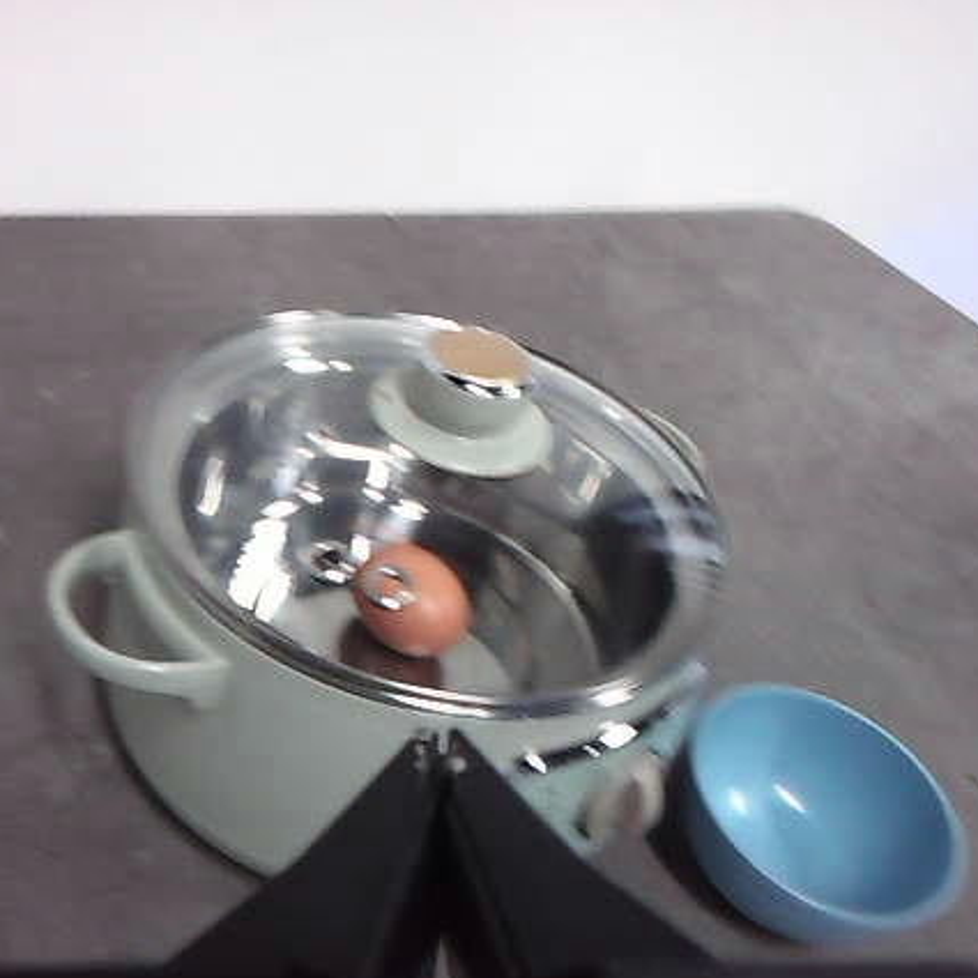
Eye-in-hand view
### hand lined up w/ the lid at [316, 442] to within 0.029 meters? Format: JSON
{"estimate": false}

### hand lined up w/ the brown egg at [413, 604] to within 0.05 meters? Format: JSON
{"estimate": false}

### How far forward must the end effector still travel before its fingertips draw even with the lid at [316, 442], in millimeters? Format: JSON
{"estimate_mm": 341}

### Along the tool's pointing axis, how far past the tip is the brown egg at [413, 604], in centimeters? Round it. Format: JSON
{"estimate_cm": 29}

